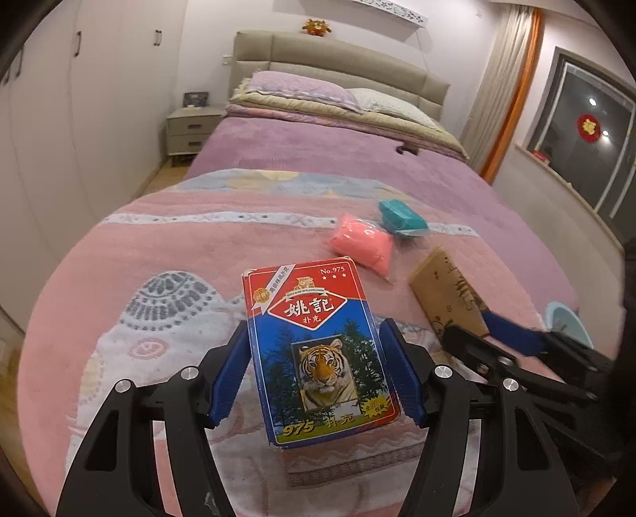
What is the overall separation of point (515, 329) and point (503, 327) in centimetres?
1.1

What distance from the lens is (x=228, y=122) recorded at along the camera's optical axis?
103.9 cm

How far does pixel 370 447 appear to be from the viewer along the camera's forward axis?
0.381ft

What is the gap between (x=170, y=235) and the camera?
0.622 feet

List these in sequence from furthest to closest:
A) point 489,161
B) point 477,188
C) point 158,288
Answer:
point 489,161 > point 477,188 > point 158,288

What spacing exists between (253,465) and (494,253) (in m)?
0.362

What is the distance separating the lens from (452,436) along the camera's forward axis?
0.046m

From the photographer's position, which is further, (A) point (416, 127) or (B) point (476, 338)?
(A) point (416, 127)

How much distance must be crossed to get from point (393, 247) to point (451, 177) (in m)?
1.185

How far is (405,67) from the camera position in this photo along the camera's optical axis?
148.4 cm

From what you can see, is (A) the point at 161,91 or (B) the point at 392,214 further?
(A) the point at 161,91

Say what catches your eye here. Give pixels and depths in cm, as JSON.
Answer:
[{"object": "playing-card box", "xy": [318, 350], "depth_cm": 10.0}, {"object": "pink blanket", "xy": [158, 254], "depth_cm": 17.4}]

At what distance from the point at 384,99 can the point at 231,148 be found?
3.849 ft

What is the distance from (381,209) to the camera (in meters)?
0.244

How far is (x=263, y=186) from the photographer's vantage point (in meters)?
0.275

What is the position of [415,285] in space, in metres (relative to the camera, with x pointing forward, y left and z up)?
(0.199, -0.084, -0.019)

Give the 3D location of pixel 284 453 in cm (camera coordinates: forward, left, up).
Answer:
(10.7, 2.0, -10.8)

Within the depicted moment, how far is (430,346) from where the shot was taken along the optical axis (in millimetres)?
172
